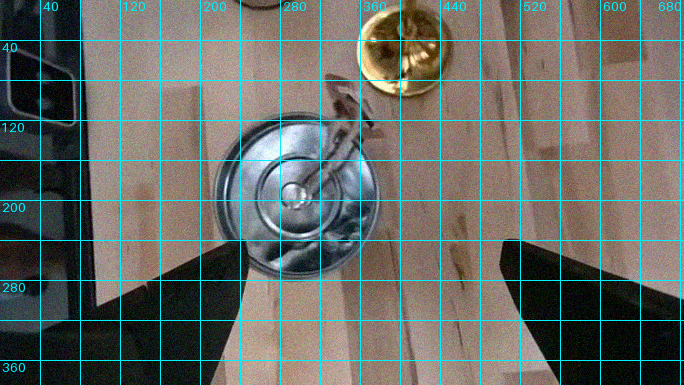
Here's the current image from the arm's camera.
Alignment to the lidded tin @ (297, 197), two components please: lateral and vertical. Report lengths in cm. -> left 3.3 cm, up 0.0 cm
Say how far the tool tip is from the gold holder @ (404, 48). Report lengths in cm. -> 17.4 cm
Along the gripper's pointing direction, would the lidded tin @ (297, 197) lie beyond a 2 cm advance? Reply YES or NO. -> YES
